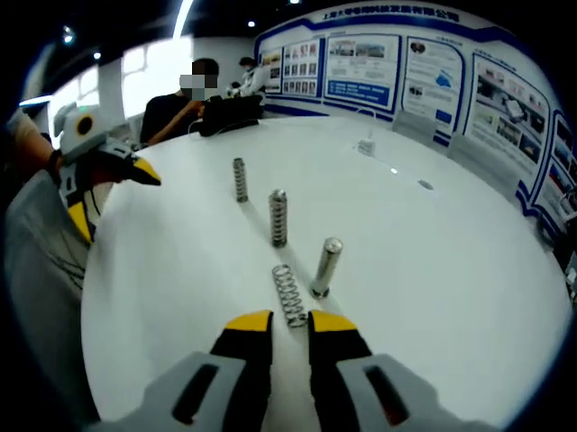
Am I right that the white bench at (451,271) is closer to the camera than the bare metal pin at (325,265), or not?
[A] No [B] Yes
=> A
How far back from the lens is the spot at pixel (254,301)?
[A] 6.7cm [B] 13.7cm
=> B
What's the distance from my viewpoint to the spot at pixel (179,292)?
[A] 13.6cm [B] 6.8cm
=> A
What's the distance to the spot at pixel (319,79) from the camera position?
[A] 461.9cm [B] 114.1cm [C] 229.5cm
=> C
Tell me the distance between the camera and the spot at pixel (188,248).
[A] 38.2cm [B] 17.5cm
=> B
quick check: the spot at pixel (182,177) or the spot at pixel (396,89) closer to cam?
[A] the spot at pixel (182,177) [B] the spot at pixel (396,89)
=> A
From the camera, how far is the spot at pixel (333,173)?
[A] 188.1cm [B] 57.9cm [C] 104.4cm [D] 32.1cm
=> D
how far between the white bench at (451,271) and the bare metal pin at (325,265)
[A] 17.4cm [B] 10.3cm [C] 6.1cm [D] 3.6cm
=> A
